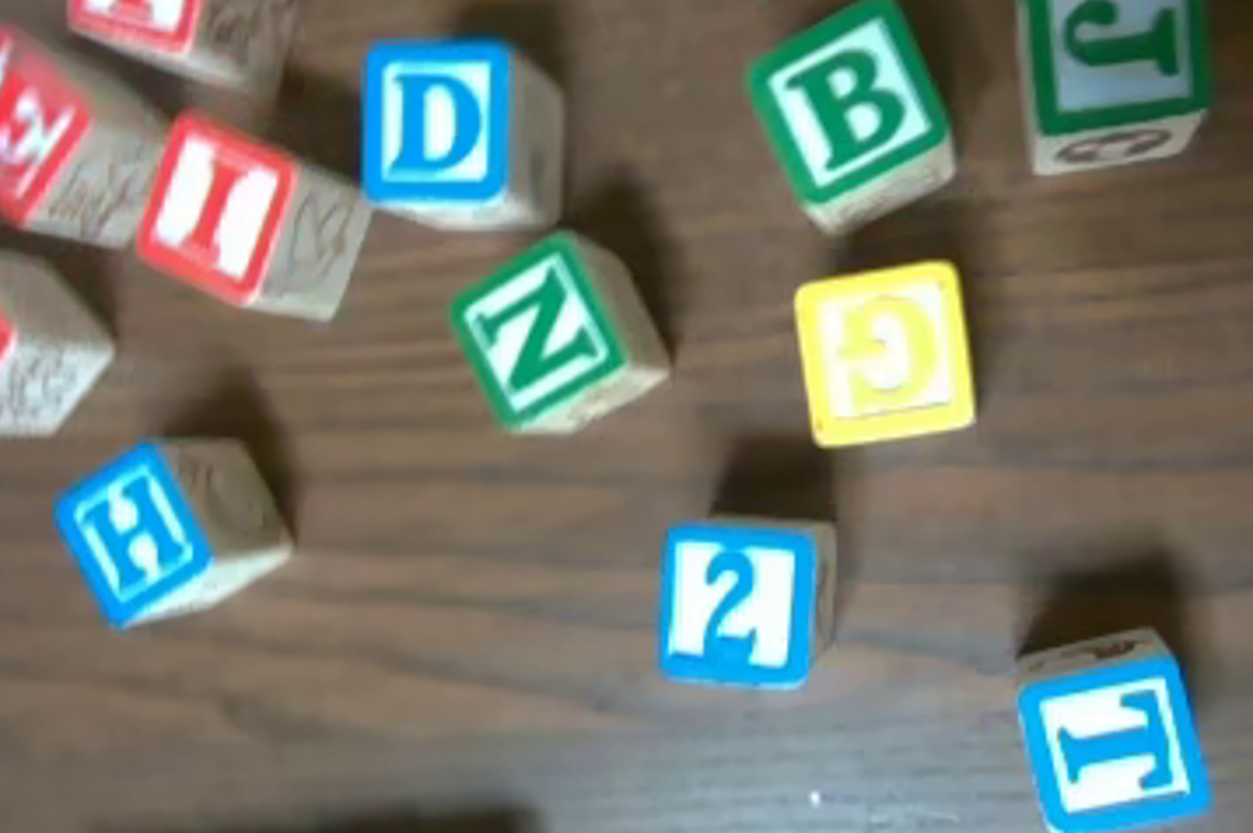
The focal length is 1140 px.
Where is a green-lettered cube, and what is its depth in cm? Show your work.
Position in the image: (845, 92)
Endpoints: (814, 30), (898, 207)
Size in pixels = sqrt((898 - 814)^2 + (207 - 30)^2) = 196 px
Actual size ≈ 3.5 cm
Distance = focal length * actual size / size in pixels = 1140 * 3.5 / 196 = 20.4 cm
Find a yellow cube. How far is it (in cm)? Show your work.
Position in the image: (883, 320)
Endpoints: (874, 274), (897, 437)
Size in pixels = sqrt((897 - 874)^2 + (437 - 274)^2) = 165 px
Actual size ≈ 3.0 cm
Distance = focal length * actual size / size in pixels = 1140 * 3.0 / 165 = 20.7 cm
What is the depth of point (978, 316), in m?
0.235
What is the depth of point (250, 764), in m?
0.276
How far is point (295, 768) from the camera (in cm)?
27.4
